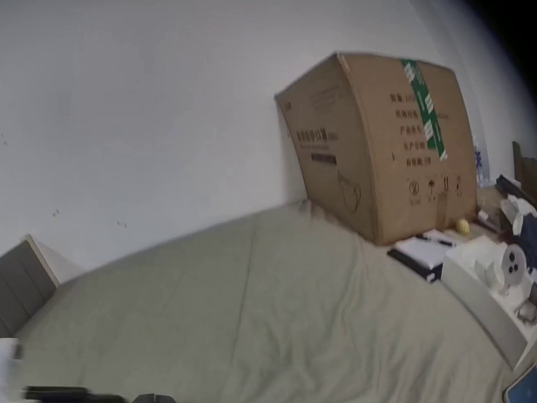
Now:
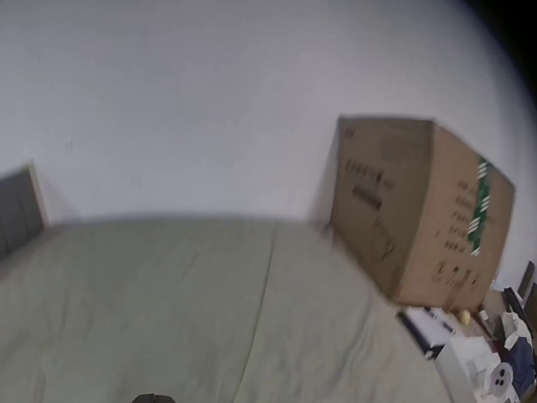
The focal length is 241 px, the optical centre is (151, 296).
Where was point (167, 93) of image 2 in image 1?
[119, 138]
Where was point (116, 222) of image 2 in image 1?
[115, 265]
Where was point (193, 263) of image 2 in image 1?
[182, 278]
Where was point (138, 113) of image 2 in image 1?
[102, 164]
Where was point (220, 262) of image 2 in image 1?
[206, 269]
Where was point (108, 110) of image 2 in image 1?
[77, 169]
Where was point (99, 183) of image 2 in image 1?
[91, 235]
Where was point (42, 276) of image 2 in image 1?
[59, 327]
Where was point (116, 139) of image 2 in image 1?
[92, 192]
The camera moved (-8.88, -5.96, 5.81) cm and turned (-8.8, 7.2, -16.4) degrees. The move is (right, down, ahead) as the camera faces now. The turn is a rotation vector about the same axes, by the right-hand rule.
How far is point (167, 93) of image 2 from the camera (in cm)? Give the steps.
In image 1: (119, 138)
Lens distortion: too large to triangulate
Depth ≈ 77.4 cm
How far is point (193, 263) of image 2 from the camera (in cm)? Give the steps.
In image 1: (182, 278)
Lens distortion: small
Without the rotation = (182, 278) rotated by (8.8, -7.2, 16.4) degrees = (161, 246)
Disparity in x = 161 - 193 = -32 px
Pixels from centre = 161 - 151 = 10 px
Depth = (focal length × move right - pixels from centre × move ahead) / disparity = (241 × (-8.88) - 10 × 5.81) / (-32) = (-2140.08 - 58.1) / (-32) = -2198.18 / (-32) = 68.7 cm
